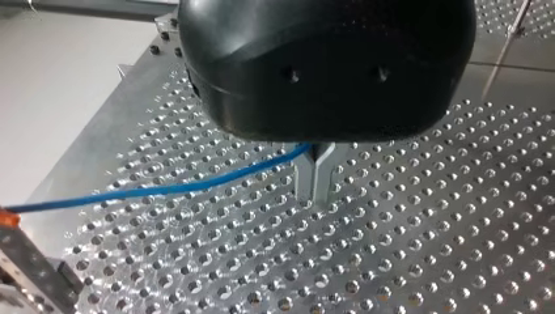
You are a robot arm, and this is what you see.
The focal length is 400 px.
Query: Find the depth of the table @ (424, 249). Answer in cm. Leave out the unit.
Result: 27.8
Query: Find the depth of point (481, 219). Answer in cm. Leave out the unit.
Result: 29.4
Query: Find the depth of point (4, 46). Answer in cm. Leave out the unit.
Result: 50.7
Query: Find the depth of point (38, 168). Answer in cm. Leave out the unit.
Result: 35.0
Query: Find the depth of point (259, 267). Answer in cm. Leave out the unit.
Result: 27.0
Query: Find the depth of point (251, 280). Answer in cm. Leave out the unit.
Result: 26.3
